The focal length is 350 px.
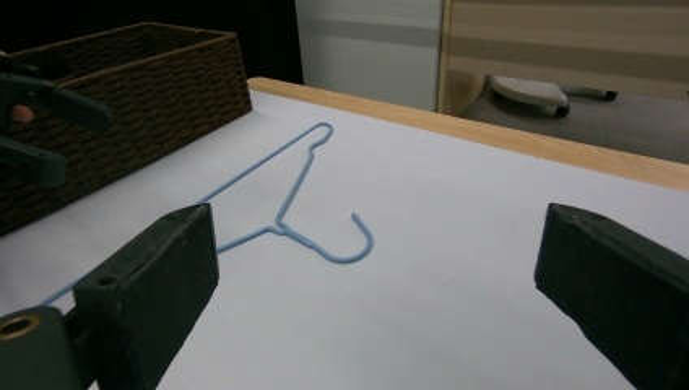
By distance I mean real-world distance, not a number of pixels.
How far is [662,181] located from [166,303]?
18.24 inches

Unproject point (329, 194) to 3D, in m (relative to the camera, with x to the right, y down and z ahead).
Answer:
(-0.016, 0.000, 0.379)

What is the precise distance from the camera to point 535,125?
1.618m

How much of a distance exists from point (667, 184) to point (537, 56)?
107.6cm

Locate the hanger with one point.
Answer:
[299,238]

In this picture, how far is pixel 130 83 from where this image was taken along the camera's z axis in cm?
41.6

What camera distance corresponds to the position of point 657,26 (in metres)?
1.013

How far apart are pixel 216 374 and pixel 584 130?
1.794 meters

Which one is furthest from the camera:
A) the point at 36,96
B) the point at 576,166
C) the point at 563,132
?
the point at 563,132

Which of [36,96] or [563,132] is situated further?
[563,132]

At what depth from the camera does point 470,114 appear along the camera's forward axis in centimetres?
176.6

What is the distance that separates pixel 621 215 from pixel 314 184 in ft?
0.965

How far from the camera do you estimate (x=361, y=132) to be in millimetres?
483

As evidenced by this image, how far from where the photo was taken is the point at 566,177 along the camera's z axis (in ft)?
1.183

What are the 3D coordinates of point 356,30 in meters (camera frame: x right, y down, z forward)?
(0.056, -0.721, 1.542)

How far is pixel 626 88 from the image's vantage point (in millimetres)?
1132

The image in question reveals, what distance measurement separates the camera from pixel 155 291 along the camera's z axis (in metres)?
0.066
